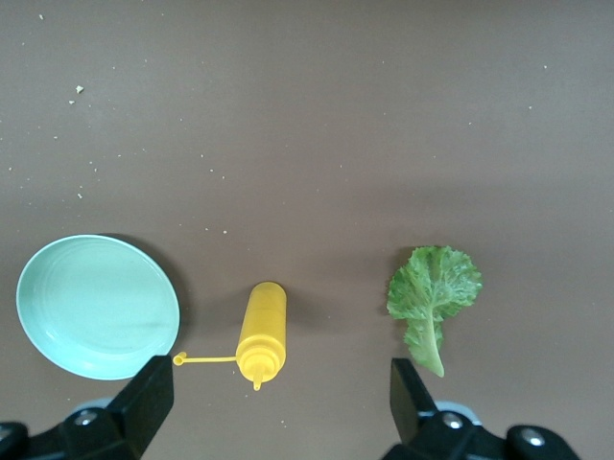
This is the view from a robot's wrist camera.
### Which vertical edge of the picture, left or right, is furthest from the green lettuce leaf?
Left.

### If the camera image were accidentally flipped horizontally once, which side of the gripper would the green lettuce leaf be on, right or left?
Left.

